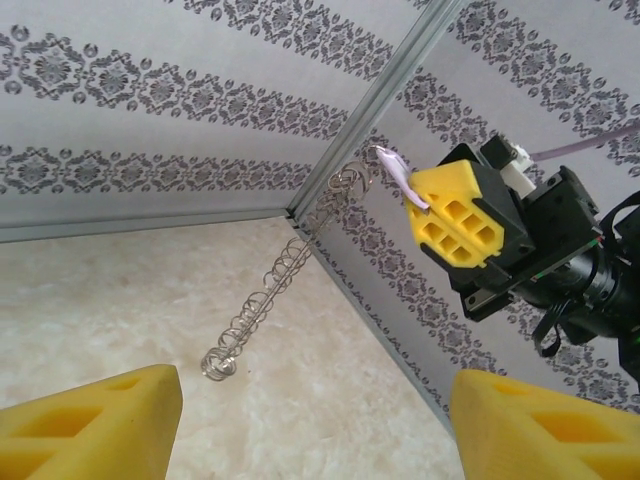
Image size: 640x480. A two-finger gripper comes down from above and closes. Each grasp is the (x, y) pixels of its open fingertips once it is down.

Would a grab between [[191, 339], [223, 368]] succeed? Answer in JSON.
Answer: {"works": false, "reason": "misses"}

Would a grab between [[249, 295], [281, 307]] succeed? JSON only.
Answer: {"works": true}

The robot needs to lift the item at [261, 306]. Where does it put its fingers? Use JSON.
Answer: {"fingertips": [[240, 315], [258, 329]]}

